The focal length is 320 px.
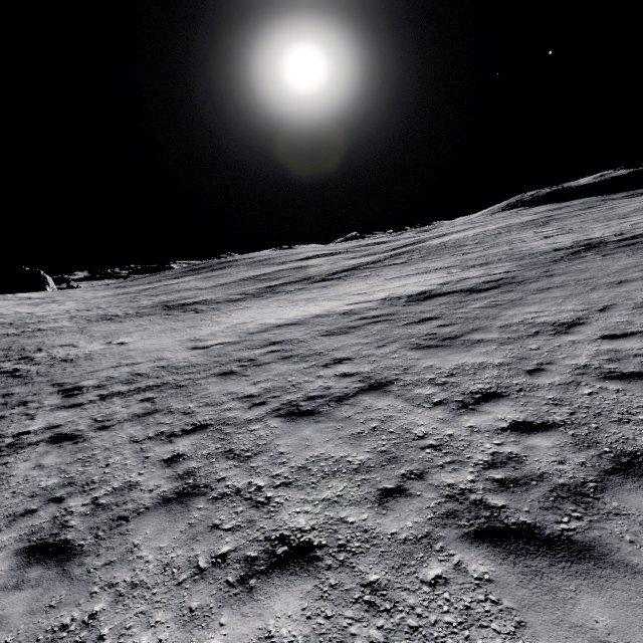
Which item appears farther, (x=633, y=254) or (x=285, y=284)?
(x=285, y=284)

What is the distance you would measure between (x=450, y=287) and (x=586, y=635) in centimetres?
1449

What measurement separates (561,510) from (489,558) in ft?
3.23

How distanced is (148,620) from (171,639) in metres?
0.39

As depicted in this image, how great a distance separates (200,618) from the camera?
3.07 metres

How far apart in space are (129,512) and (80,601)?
126 cm

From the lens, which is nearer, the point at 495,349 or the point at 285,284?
the point at 495,349

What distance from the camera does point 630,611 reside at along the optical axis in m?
2.45

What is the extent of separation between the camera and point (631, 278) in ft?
33.3

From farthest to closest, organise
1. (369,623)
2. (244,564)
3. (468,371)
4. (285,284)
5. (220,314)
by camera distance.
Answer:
1. (285,284)
2. (220,314)
3. (468,371)
4. (244,564)
5. (369,623)

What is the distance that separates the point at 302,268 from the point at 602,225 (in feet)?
106

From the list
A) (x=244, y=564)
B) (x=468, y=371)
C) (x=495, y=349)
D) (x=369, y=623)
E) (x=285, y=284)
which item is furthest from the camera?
(x=285, y=284)

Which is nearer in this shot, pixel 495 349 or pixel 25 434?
pixel 495 349

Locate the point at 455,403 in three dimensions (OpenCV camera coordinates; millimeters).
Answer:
(2387, 1457, 5723)

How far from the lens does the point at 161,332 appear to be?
19.9 meters

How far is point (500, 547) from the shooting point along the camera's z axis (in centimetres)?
312

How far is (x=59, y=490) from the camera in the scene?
5.64 m

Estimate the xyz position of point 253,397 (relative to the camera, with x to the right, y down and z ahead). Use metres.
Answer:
(-1.65, 1.85, 7.84)

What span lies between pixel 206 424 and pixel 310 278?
2691 centimetres

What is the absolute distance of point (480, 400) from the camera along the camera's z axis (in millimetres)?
5645

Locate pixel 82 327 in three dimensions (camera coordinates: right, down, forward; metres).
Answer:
(-19.24, 0.45, 25.92)

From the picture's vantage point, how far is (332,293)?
22.2 metres

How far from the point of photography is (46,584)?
150 inches
